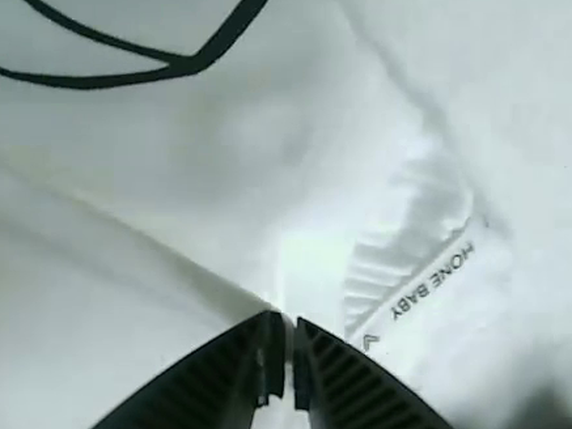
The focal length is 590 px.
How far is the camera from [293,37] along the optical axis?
152 millimetres

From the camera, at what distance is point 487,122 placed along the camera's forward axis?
0.527 feet

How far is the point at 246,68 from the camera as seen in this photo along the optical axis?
0.15 metres

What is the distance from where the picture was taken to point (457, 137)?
161 millimetres

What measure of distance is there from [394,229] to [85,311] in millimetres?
90

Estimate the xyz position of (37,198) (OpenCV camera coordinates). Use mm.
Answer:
(-66, -4, 160)

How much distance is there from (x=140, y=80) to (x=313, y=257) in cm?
6.4

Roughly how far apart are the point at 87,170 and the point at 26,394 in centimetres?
7.1

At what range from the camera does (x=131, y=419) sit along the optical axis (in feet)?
0.32

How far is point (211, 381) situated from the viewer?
10.8 centimetres

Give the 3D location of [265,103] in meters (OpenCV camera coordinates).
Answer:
(-0.005, -0.029, 0.156)

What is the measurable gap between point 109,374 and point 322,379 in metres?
0.09

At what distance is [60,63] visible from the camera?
15.2 cm

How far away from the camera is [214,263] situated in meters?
0.17

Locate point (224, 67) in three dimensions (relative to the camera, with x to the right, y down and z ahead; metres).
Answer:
(-0.015, -0.037, 0.154)

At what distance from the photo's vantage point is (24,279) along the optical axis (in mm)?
166

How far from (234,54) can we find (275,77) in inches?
0.46
